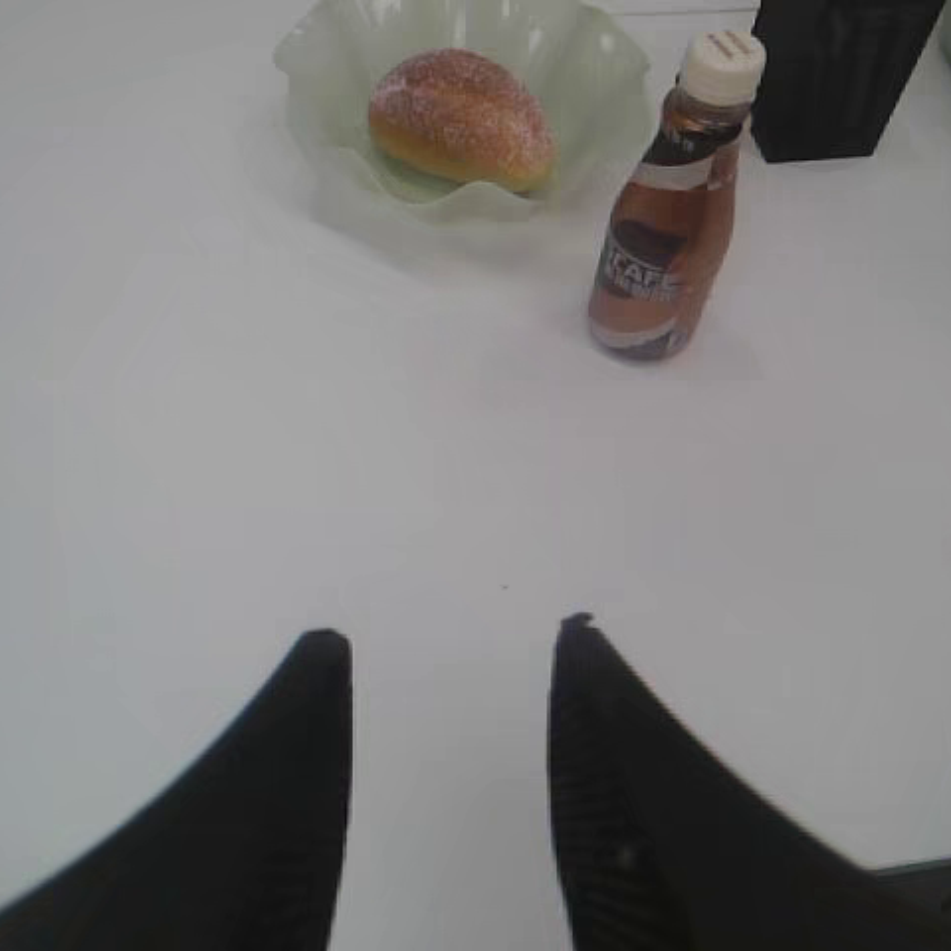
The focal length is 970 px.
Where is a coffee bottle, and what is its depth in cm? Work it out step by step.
Position in the image: (668, 232)
Opposite edges: (630, 178), (731, 207)
Span in pixels = sqrt((731 - 630)^2 + (207 - 178)^2) = 105 px
Real span: about 4.6 cm
Distance from the camera = focal length * real span / span in pixels = 970 * 4.6 / 105 = 42.5 cm
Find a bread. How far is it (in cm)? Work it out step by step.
Position in the image: (448, 109)
Opposite edges: (376, 87), (553, 146)
Span in pixels = sqrt((553 - 376)^2 + (146 - 87)^2) = 187 px
Real span: about 10.5 cm
Distance from the camera = focal length * real span / span in pixels = 970 * 10.5 / 187 = 54.5 cm
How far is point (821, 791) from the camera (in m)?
0.378
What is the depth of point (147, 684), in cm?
39.1
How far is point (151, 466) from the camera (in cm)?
44.9
